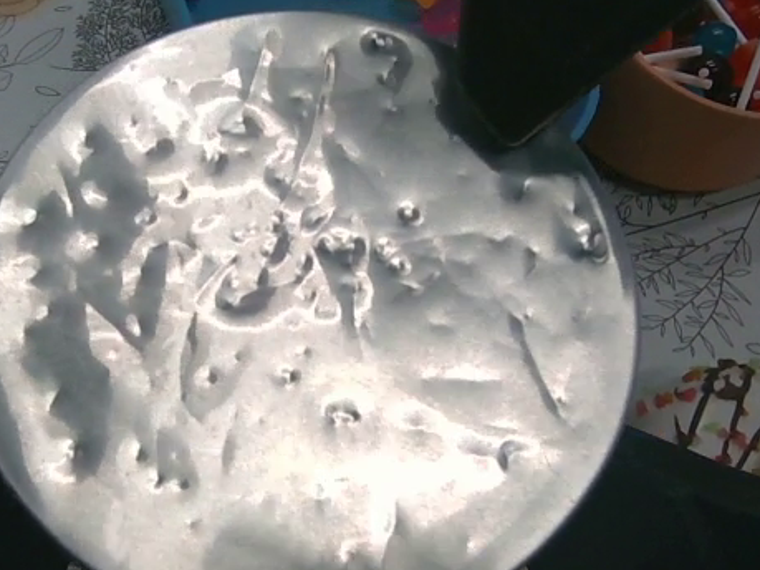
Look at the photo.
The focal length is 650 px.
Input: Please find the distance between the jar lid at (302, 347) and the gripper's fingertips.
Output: 7.3 cm
